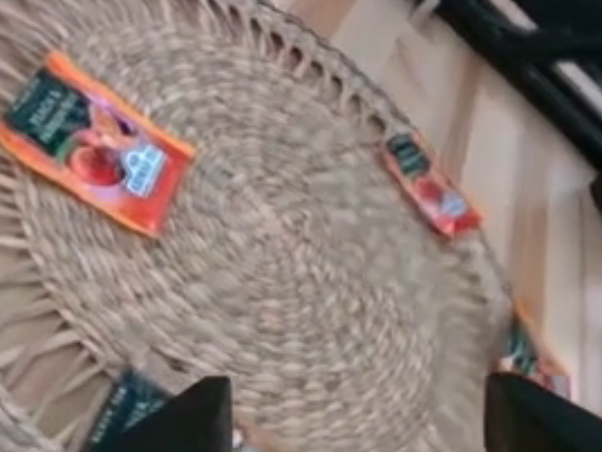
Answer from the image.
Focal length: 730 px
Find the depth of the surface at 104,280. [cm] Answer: 28.4 cm.
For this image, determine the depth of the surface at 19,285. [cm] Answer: 26.0 cm.
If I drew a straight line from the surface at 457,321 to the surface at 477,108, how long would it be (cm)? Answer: 25.6 cm.
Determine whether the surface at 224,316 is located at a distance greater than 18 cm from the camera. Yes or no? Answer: Yes.
